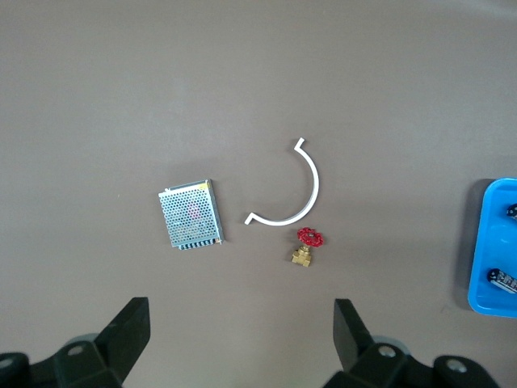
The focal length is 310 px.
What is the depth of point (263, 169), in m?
0.624
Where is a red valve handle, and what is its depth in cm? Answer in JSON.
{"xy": [313, 238], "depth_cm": 59.7}
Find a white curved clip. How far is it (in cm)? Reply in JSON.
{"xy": [296, 217], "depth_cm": 61.3}
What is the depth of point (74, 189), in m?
0.655
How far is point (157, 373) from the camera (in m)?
0.692
